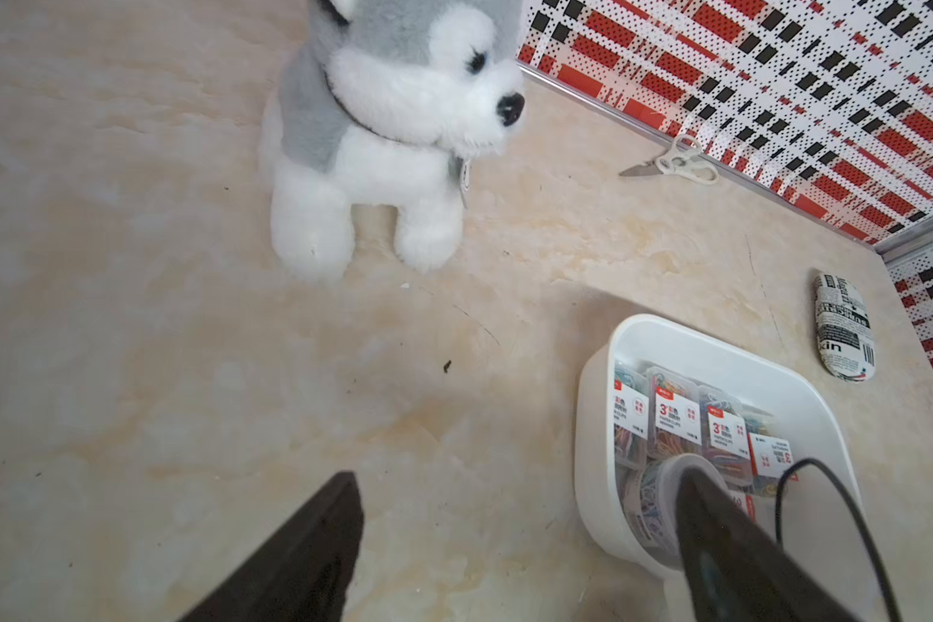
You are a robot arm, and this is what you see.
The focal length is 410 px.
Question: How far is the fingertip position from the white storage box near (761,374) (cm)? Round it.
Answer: 35 centimetres in a straight line.

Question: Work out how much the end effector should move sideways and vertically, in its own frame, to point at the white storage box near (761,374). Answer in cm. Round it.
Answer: The gripper should go 22 centimetres right and 16 centimetres down.

